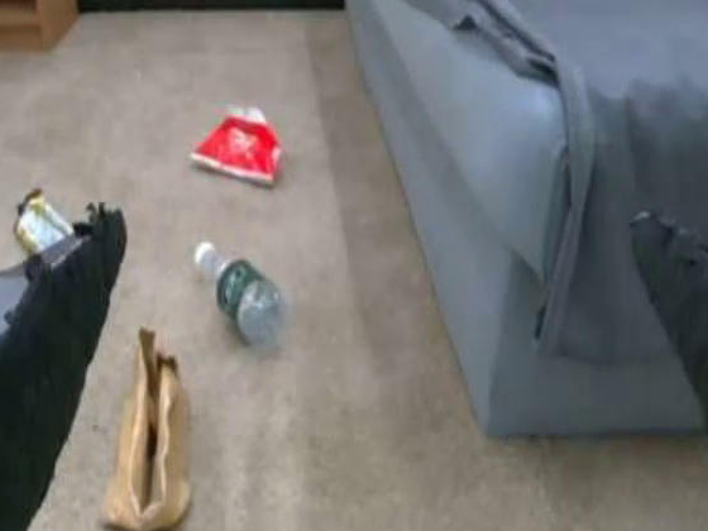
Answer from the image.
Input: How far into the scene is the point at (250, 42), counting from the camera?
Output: The photo places the point at (250, 42) at a depth of 1.63 metres.
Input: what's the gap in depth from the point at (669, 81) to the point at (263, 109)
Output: The point at (263, 109) is more remote from the camera than the point at (669, 81) by 0.81 metres.
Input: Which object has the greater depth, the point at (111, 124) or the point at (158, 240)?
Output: Seen from the camera, of the point at (111, 124) and the point at (158, 240) the further one is the point at (111, 124).
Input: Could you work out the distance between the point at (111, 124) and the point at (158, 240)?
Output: Straight-line distance, the point at (111, 124) to the point at (158, 240): 0.40 metres.
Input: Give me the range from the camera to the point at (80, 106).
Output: From where the picture was taken, the point at (80, 106) is about 1.27 metres away.
